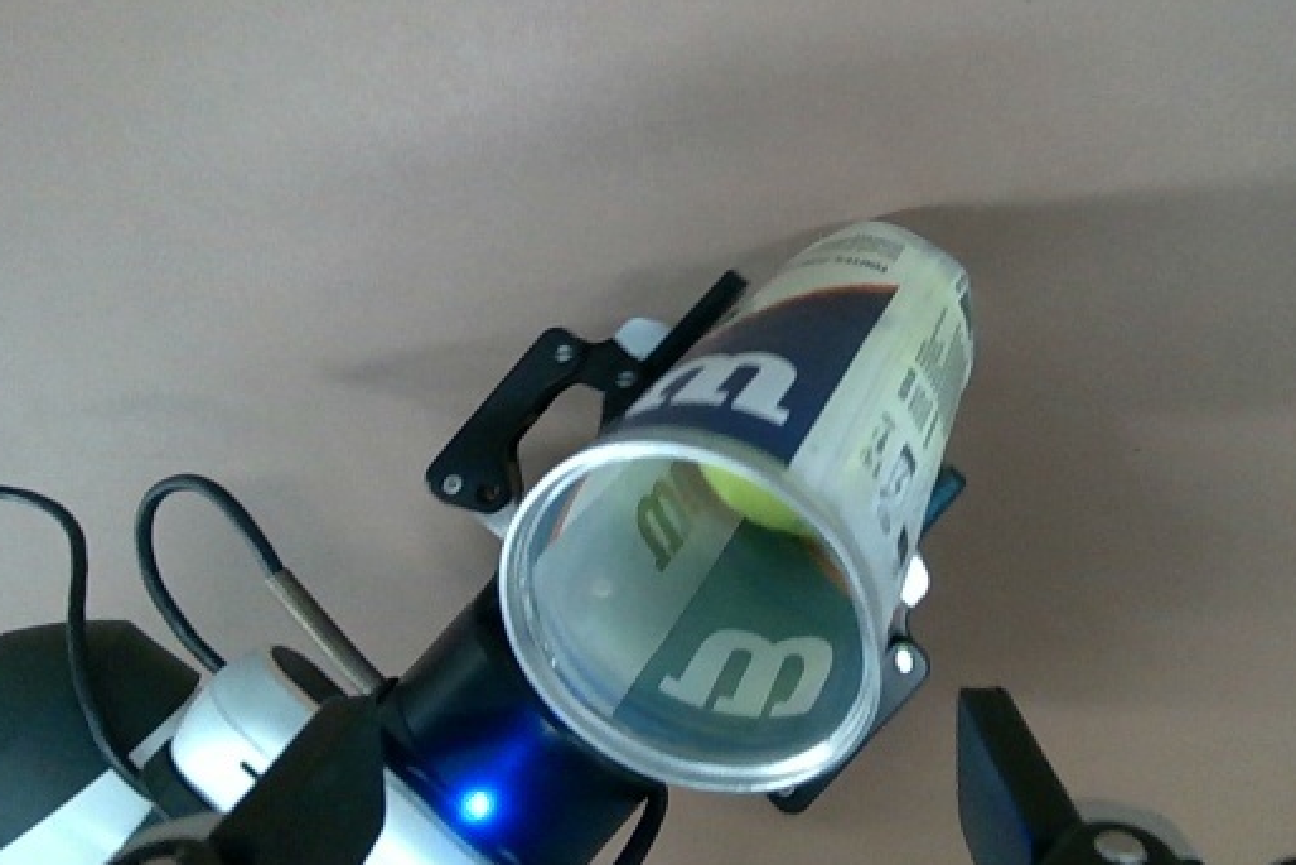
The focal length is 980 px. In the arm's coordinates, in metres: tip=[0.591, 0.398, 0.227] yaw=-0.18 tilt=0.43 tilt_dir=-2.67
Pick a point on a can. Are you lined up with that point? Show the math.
Can: at (704, 573)
Going straight down, the gripper lands at: (910, 300)
Error right in the picture ≈ -0.019 m
Error up in the picture ≈ -0.018 m
Picture right, in the arm's axes = (cos(yaw), sin(yaw)) = (cos(-0.18), sin(-0.18)) = (0.984, -0.179)
Picture up, in the arm's axes = (-sin(yaw), cos(yaw)) = (0.179, 0.984)
Move = error right * picture right + error up * picture up = -0.019 * (0.984, -0.179) + (-0.018) * (0.179, 0.984) = (-0.022, -0.014) m
New position = tip + move = (0.591, 0.398) + (-0.022, -0.014) = (0.569, 0.384) m
Distance to move = sqrt((-0.022)^2 + (-0.014)^2) = 0.026 m
Lined up (within 0.02 m)? 0.026 >= 0.02, so no
